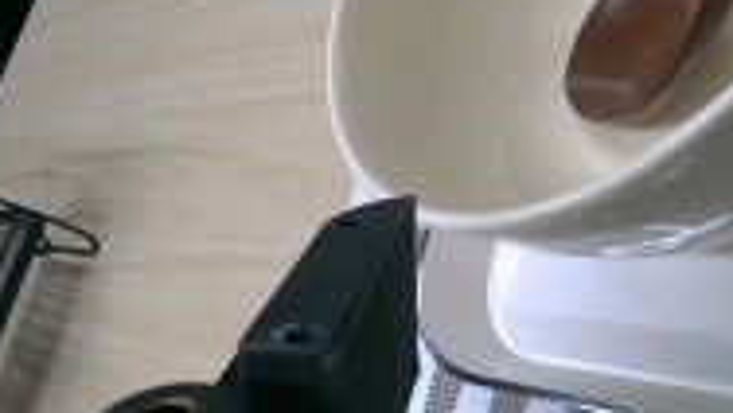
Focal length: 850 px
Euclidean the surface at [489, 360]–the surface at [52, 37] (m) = 0.53
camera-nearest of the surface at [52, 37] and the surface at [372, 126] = surface at [372, 126]
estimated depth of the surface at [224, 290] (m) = 0.32
